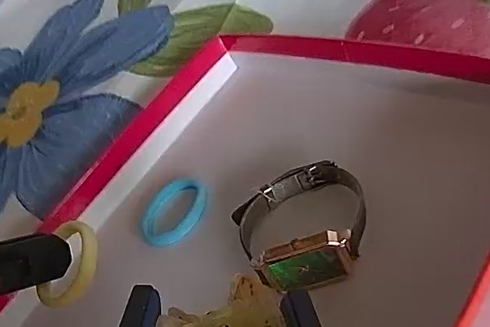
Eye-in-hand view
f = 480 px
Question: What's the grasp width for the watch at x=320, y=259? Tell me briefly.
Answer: The width across the watch at x=320, y=259 works out to 5.8 centimetres.

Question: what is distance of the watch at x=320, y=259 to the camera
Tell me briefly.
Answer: The camera is separated from the watch at x=320, y=259 by 17.7 centimetres.

